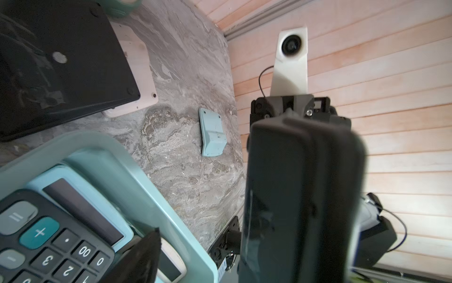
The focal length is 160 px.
Query: From the jaws, how far left or right is the black face-down calculator at pixel (61, 60)? Answer in a sentence.
Result: The lateral shift required before the jaws line up with the black face-down calculator at pixel (61, 60) is 19.3 cm left.
Query: Project the fingertip-to-tub at pixel (168, 210) vector onto the approach axis: how long is it? Answer in a sentence.
Result: Counting only the direction the gripper points, the tub at pixel (168, 210) is ahead of the jaw tips by 7.4 cm.
Query: How far is the black face-down calculator at pixel (61, 60) from me, looking through this camera? Answer in a sentence.
Result: From where the picture was taken, the black face-down calculator at pixel (61, 60) is about 19.0 cm away.
Query: pointing line of jaws within 3.6 cm of the tub at pixel (168, 210)
(Y/N)
Result: N.
